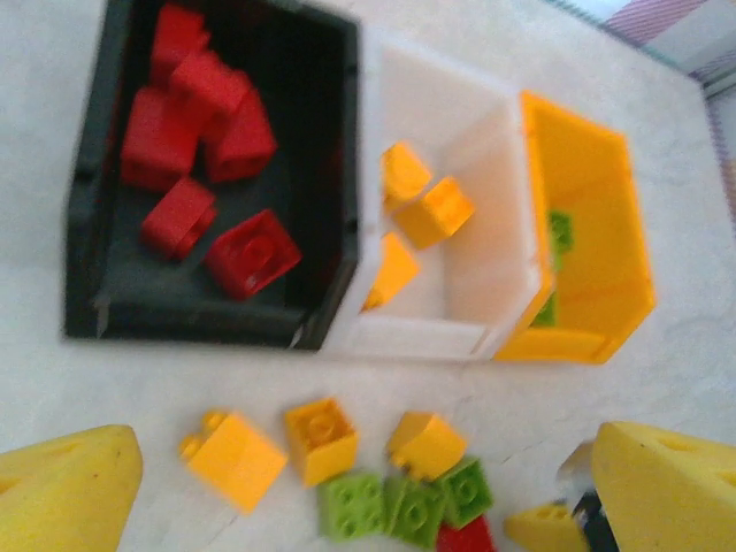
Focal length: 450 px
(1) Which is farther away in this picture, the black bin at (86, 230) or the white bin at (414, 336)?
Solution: white bin
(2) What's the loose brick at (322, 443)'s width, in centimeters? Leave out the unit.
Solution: 4
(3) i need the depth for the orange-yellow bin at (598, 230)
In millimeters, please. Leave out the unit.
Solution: 363
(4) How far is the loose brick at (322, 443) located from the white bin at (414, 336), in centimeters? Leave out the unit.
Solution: 8
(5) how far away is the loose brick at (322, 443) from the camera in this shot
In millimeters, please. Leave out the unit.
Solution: 243
